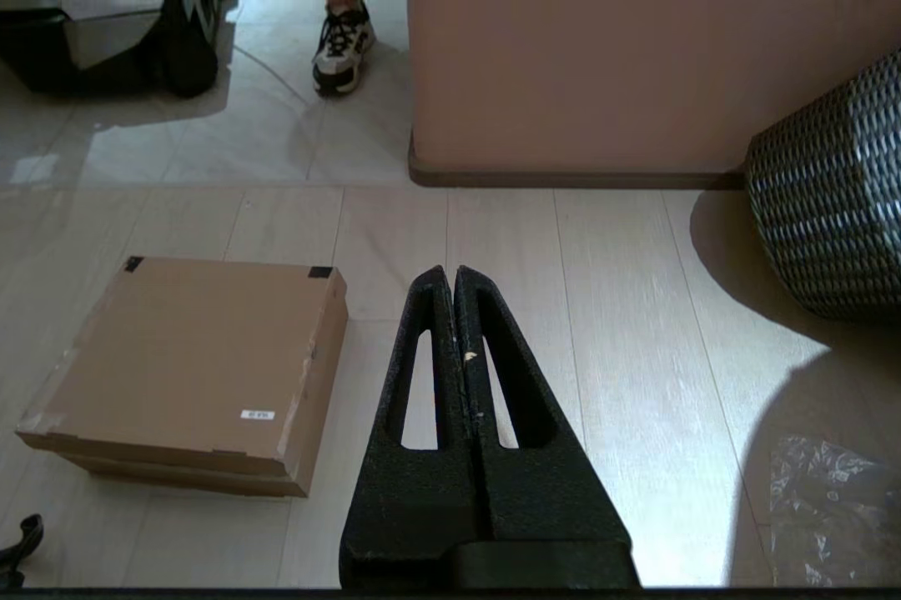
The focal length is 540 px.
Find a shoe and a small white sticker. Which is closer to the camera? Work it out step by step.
Shoe: pixel (347, 38), depth ≈ 122.0 cm
Small white sticker: pixel (265, 415), depth ≈ 64.4 cm
Depths: 64.4 < 122.0
Closer to the camera: small white sticker
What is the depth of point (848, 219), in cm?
69.6
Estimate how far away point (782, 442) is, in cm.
73.5
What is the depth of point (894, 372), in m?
0.78
